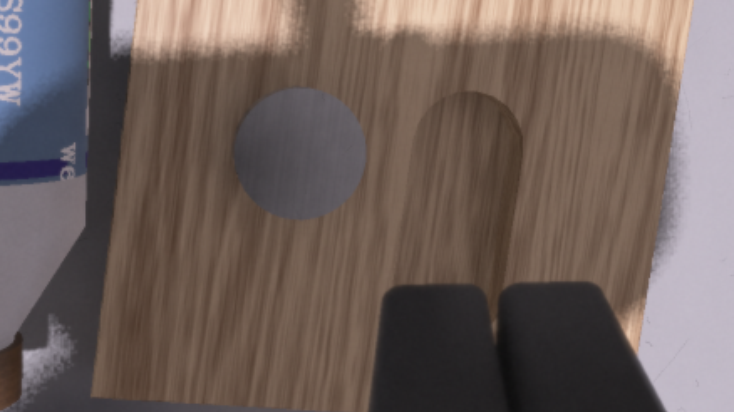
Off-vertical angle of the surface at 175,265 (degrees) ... 90
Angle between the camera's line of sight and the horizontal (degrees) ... 75
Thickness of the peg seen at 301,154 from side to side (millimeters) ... 33
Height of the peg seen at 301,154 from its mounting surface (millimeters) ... 9
